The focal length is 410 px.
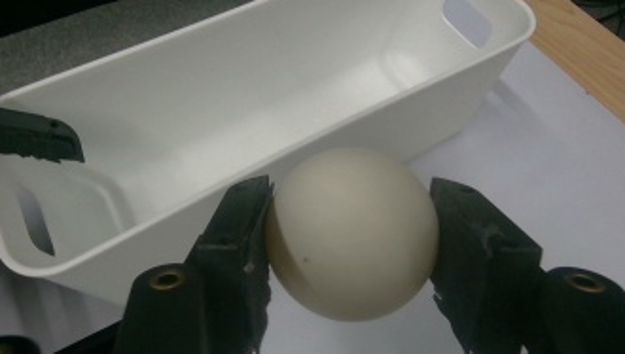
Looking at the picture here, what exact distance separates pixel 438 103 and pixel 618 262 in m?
0.16

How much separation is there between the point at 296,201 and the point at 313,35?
206mm

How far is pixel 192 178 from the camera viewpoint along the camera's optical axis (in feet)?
0.92

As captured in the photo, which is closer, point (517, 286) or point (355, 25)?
point (517, 286)

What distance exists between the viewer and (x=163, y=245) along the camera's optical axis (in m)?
0.18

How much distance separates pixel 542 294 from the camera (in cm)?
6.7

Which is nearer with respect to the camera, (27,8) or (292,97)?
(292,97)

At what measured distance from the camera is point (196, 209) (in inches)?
6.82

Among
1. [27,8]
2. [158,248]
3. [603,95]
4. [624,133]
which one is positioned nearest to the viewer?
[158,248]

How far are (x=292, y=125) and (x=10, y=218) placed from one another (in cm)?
18.1

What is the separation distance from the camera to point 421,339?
232 mm

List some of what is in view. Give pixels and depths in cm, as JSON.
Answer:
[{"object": "white plastic bin", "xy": [220, 105], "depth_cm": 27.2}, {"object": "cream-white ball", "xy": [349, 233], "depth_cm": 8.2}]

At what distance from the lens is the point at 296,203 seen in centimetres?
8.9

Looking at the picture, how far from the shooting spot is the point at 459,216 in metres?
0.08

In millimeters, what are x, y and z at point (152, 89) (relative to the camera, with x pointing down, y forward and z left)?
(-49, 233, 90)

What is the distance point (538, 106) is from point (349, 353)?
0.759 ft

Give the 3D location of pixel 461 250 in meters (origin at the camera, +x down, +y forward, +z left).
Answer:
(0.015, 0.081, -0.029)

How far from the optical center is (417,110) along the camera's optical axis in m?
0.22
